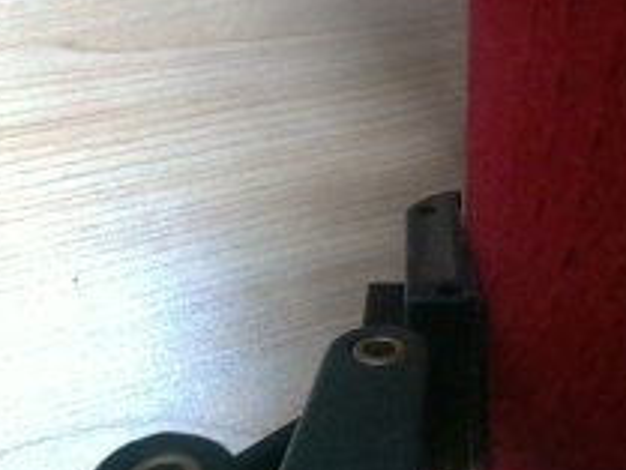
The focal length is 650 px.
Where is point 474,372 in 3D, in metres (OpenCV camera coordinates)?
(0.022, 0.019, 0.086)

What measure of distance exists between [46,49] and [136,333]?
0.081 metres

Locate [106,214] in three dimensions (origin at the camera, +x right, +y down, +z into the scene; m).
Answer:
(-0.044, -0.005, 0.150)

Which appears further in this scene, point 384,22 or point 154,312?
point 384,22

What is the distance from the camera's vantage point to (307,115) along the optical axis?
6.43 inches

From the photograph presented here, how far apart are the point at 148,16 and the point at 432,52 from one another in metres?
0.076

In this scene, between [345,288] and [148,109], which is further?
[148,109]

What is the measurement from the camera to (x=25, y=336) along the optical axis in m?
0.137

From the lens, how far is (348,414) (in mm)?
67

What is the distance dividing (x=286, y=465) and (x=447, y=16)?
0.499ft

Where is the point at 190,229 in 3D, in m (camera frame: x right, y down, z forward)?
(-0.026, -0.001, 0.148)

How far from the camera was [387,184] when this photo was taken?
0.504 ft

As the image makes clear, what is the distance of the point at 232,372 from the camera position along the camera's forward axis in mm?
133

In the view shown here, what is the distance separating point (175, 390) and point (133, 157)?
5.6 centimetres

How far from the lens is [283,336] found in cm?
13.6

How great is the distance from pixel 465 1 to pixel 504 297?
0.132 m

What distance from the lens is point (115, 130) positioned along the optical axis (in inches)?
6.34

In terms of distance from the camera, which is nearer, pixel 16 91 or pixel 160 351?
pixel 160 351

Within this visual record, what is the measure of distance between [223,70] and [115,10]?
3.5cm

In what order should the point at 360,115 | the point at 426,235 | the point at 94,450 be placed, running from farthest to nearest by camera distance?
the point at 360,115 → the point at 94,450 → the point at 426,235

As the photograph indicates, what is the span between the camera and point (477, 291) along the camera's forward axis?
87mm

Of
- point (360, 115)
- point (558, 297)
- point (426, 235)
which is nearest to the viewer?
point (558, 297)

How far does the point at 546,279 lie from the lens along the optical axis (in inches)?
2.62
